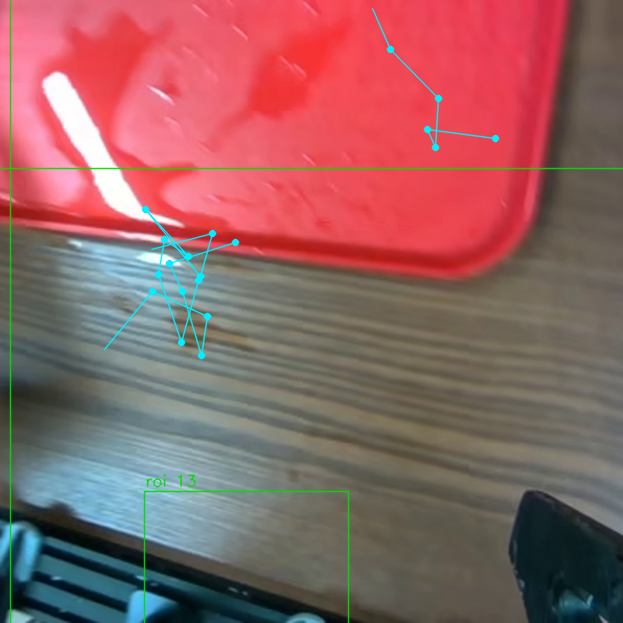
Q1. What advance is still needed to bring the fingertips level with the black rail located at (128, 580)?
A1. 0.192 m.

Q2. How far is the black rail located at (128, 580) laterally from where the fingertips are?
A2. Left 0.077 m.

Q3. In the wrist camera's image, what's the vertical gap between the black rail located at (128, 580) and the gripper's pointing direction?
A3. Down 0.248 m.

